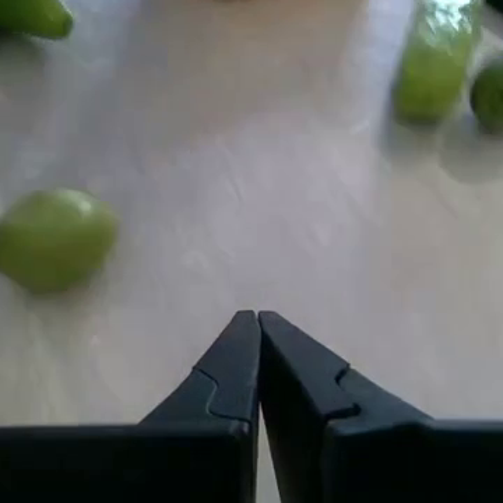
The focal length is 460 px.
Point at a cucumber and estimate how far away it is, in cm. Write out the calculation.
Location: (443, 34)
Edge pixels: (404, 49), (466, 66)
Size in the image = sqrt((466 - 404)**2 + (66 - 49)**2) = 64 px
Actual size ~ 3.7 cm
Depth = focal length * actual size / size in the image = 460 * 3.7 / 64 = 26.6 cm
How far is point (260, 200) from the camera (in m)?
0.255
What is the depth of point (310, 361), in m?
0.077
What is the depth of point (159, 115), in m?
0.296
